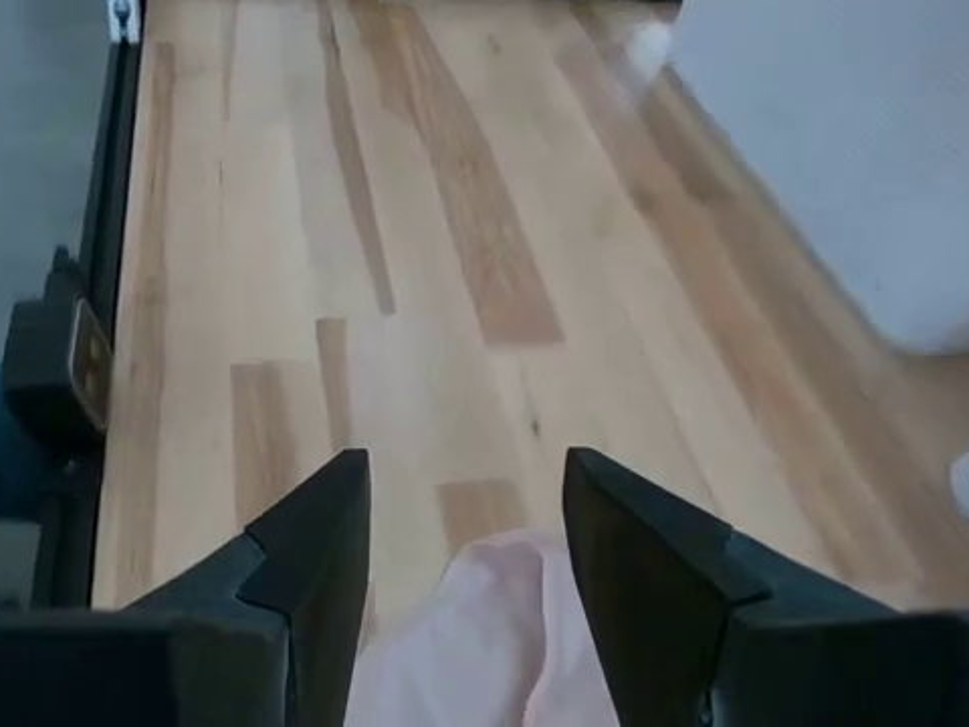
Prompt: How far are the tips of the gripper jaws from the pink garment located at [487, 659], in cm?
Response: 17.3

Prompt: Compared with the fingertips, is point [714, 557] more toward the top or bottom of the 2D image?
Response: bottom

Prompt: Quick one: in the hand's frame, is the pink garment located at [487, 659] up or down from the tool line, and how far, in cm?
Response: 13.9 down

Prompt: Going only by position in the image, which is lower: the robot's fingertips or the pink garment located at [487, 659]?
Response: the pink garment located at [487, 659]

